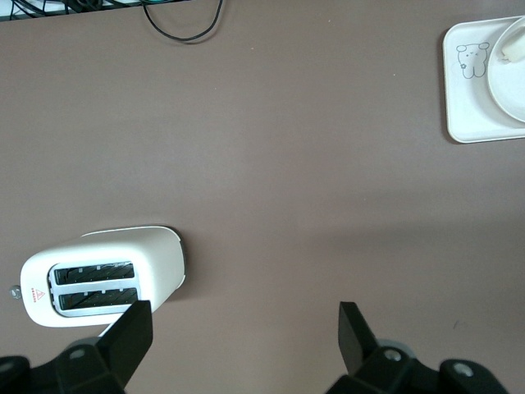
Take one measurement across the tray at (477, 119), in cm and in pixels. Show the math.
Physical size ≈ 22.2 cm
Edge pixels: (481, 21), (485, 140)
Size in pixels = √((485 − 481)² + (140 − 21)²) = 119 px
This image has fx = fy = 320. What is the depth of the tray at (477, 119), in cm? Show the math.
Depth = focal length × physical size ÷ size in pixels = 320 × 22.2 ÷ 119 = 59.7 cm
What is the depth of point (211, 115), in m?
0.625
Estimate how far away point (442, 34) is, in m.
0.597
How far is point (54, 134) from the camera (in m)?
0.640
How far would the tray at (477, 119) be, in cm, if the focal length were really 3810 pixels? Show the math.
Depth = focal length × physical size ÷ size in pixels = 3810 × 22.2 ÷ 119 = 710.8 cm
